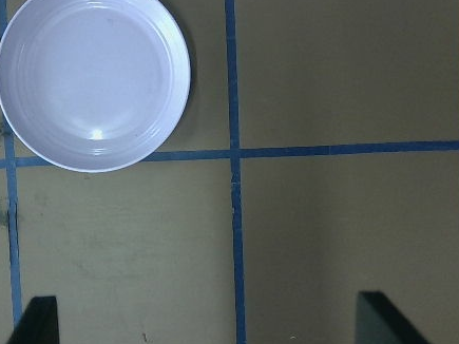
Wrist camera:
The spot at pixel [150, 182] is 0.0 centimeters above the work surface.
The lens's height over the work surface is 51.2 centimeters.
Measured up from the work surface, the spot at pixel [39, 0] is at 2.1 centimeters.
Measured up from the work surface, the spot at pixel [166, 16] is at 2.0 centimeters.
